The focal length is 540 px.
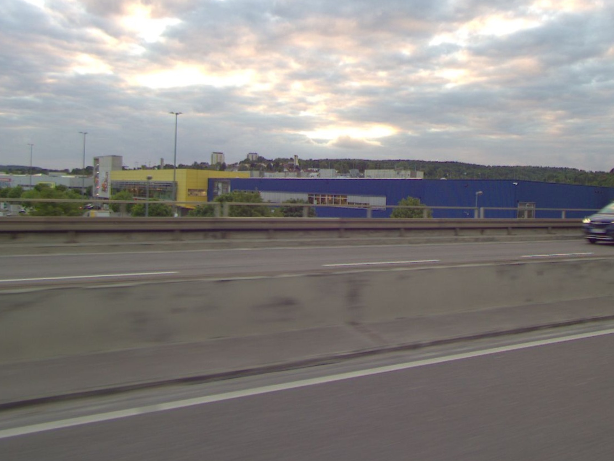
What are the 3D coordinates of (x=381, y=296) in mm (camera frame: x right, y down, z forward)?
(880, 731, 6336)

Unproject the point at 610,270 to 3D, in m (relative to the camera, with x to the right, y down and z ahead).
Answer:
(4.81, 0.60, 8.34)

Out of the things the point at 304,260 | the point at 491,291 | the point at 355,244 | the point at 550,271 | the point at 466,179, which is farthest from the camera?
the point at 466,179

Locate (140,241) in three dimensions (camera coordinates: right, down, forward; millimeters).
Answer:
(-4232, 253, 14242)

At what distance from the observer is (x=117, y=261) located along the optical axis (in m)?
11.3

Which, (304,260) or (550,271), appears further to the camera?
(304,260)

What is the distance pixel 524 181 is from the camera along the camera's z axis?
237 ft

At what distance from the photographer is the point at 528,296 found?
746 centimetres

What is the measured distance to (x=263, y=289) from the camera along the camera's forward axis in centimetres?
567

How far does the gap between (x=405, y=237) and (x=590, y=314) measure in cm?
1047

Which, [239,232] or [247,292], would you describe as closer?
[247,292]

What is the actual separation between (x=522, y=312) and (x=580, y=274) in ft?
5.55

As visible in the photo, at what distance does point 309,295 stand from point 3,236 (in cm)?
984

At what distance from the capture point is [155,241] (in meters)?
14.2

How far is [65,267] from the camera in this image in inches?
405

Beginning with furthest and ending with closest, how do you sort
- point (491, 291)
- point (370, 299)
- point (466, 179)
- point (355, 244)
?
point (466, 179)
point (355, 244)
point (491, 291)
point (370, 299)

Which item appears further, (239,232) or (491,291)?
(239,232)

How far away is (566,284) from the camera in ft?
25.7

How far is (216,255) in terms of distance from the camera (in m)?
12.9

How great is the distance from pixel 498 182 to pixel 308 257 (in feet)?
220

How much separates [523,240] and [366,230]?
6.48 metres

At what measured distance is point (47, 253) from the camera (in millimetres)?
12566

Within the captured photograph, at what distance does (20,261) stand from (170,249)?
3631 mm
